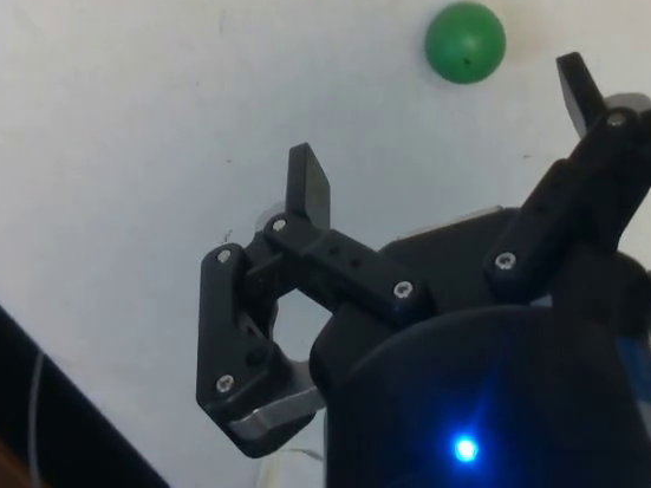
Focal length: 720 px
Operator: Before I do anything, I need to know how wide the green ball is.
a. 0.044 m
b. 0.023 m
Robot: a. 0.044 m
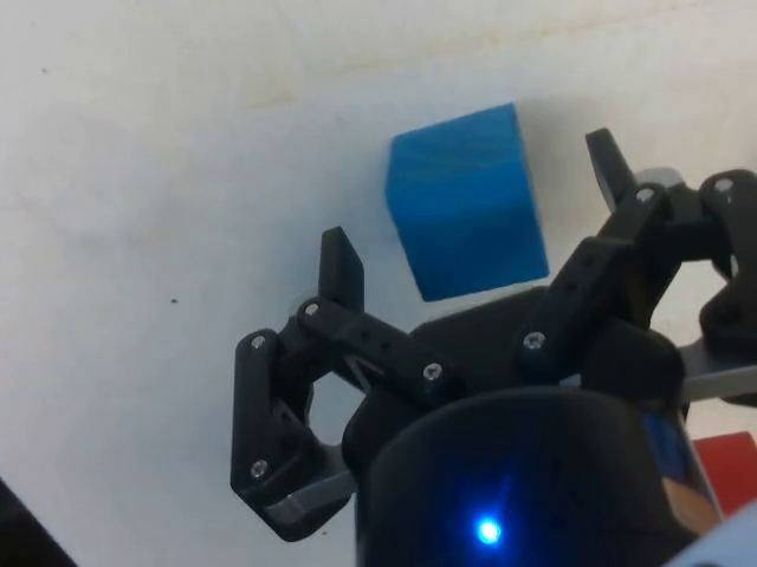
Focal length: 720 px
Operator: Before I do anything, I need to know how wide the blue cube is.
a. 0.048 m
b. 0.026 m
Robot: a. 0.048 m
